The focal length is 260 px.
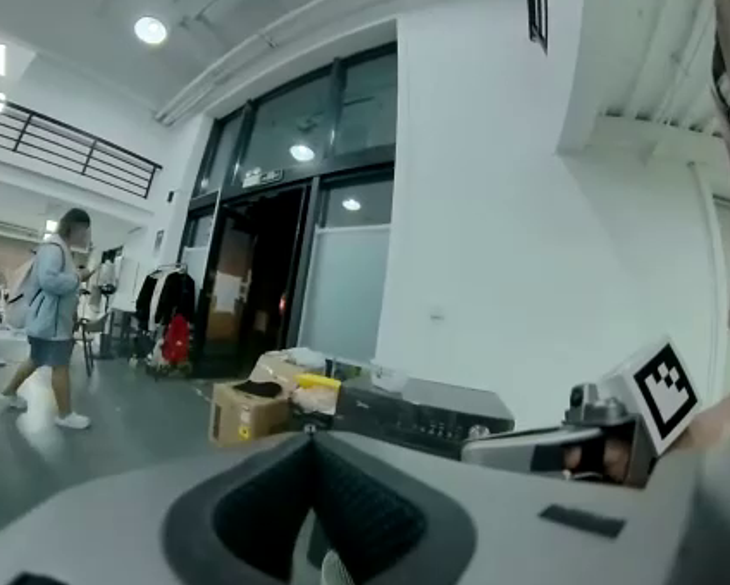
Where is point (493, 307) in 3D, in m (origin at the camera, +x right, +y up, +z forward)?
(0.793, -0.083, 1.582)

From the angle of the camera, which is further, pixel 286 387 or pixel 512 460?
pixel 286 387

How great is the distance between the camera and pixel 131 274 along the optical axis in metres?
3.318

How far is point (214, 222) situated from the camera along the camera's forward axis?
3.166 meters

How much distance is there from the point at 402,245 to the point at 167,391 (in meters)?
2.819

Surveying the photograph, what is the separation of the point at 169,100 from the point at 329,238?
464.5 cm

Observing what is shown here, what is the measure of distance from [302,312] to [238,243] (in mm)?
1780

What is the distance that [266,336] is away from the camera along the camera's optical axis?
2.998 m

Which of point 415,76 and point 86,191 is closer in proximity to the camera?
point 415,76

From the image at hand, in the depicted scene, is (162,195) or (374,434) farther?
(162,195)

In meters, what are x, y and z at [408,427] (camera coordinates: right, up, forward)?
(0.155, -0.433, 0.790)

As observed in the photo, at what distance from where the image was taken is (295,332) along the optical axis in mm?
2429

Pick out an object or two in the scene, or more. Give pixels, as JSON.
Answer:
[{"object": "person", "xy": [52, 317]}]

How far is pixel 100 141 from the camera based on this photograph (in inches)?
105.73

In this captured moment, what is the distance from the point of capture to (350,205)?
2.588m

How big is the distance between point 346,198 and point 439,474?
275.4cm

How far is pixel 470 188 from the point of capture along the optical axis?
1741mm

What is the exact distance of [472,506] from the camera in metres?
0.053
